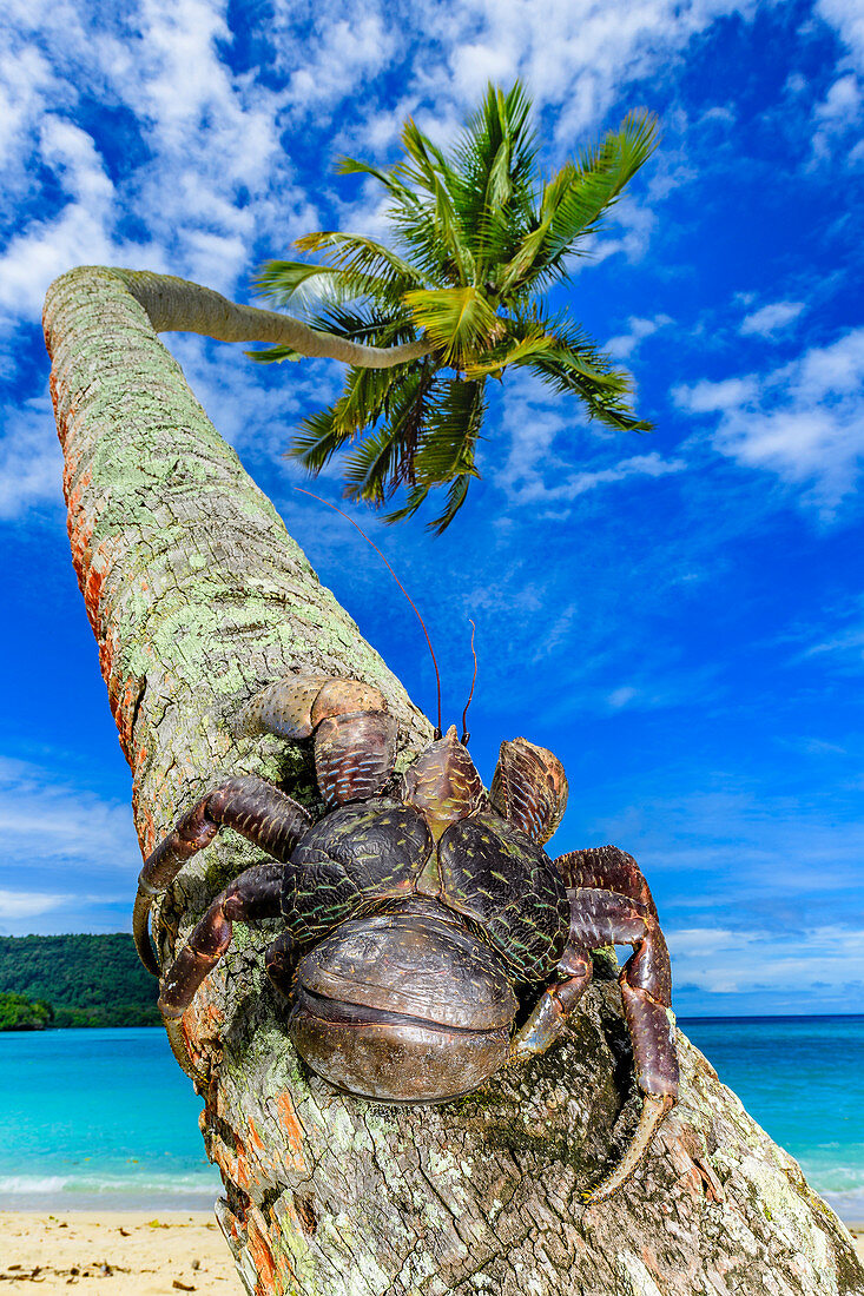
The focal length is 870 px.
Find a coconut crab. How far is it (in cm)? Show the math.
Pixel: (417, 908)
Edge pixels: (196, 804), (671, 1033)
Size in pixels = sqrt((671 - 196)^2 + (1033 - 804)^2) = 527 px
Actual size ≈ 25.0 cm
Depth = focal length * actual size / size in pixels = 870 * 25.0 / 527 = 41.3 cm
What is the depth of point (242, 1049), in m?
0.428
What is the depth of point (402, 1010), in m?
0.344
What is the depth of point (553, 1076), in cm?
40.3
